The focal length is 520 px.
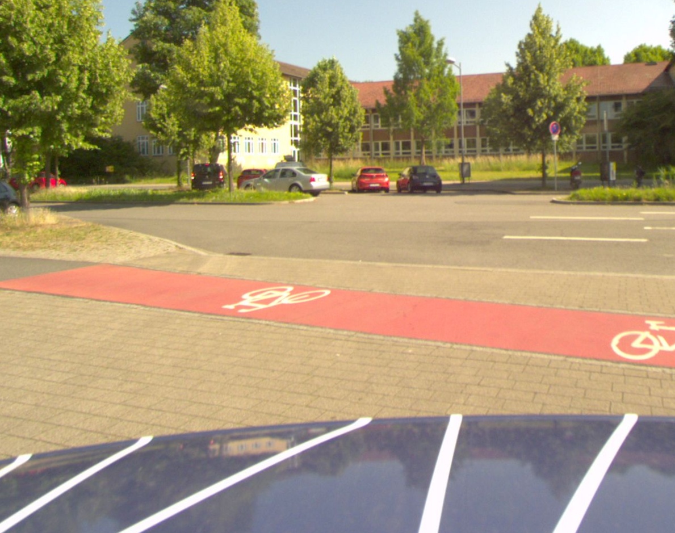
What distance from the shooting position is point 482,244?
10434mm

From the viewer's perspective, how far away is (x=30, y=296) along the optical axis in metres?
8.68

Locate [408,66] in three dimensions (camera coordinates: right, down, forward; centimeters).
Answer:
(618, -1734, 4301)

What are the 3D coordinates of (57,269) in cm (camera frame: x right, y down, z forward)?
(-482, -9, 1092)

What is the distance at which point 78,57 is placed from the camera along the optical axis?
15.1m

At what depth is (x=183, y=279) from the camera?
9.35m

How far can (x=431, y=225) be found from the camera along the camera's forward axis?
13978 mm

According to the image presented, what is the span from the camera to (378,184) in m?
26.9

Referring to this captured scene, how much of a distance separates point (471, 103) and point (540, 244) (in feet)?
175

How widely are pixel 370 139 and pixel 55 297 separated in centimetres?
6027

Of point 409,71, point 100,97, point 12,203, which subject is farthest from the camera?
point 409,71

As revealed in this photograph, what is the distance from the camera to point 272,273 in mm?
9563

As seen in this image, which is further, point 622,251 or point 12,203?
point 12,203

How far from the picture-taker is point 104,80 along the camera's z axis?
15.9m

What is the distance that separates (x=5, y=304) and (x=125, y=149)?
46780mm

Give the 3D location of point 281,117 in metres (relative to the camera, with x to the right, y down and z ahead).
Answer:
(-2.22, -6.28, 22.12)

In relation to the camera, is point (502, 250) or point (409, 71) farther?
point (409, 71)

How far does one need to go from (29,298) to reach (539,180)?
1025 inches

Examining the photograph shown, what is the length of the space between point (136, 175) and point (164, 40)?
487 inches

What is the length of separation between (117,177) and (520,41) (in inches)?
1530

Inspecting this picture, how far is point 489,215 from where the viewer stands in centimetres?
1436

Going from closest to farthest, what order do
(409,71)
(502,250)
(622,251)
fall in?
(622,251), (502,250), (409,71)

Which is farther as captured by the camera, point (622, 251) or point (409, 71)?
point (409, 71)
